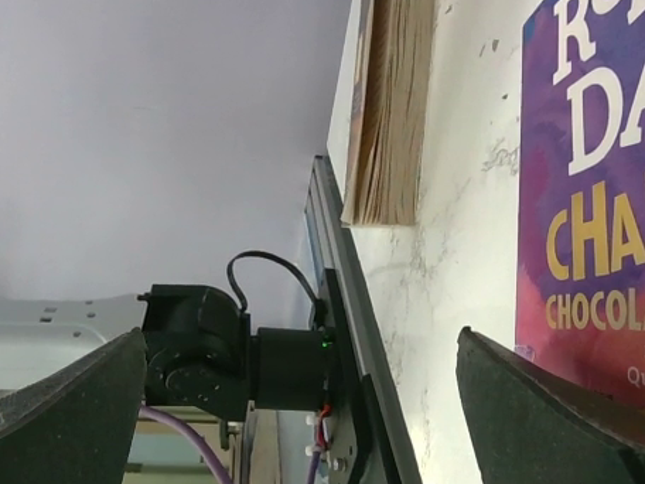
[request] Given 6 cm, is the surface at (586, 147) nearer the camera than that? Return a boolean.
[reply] False
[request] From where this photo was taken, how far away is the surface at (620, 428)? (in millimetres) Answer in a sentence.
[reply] The distance between the lens and the surface at (620, 428) is 81 mm.
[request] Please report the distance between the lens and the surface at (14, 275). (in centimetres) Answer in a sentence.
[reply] Along the camera's viewing axis, the surface at (14, 275) is 74.4 cm out.
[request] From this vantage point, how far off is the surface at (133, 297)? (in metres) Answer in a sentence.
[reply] Looking through the camera, the surface at (133, 297) is about 0.399 m away.
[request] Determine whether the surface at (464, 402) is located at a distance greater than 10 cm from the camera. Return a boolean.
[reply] True
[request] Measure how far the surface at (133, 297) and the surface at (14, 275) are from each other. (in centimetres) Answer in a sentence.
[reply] The segment joining the surface at (133, 297) and the surface at (14, 275) has a length of 44.7 cm.
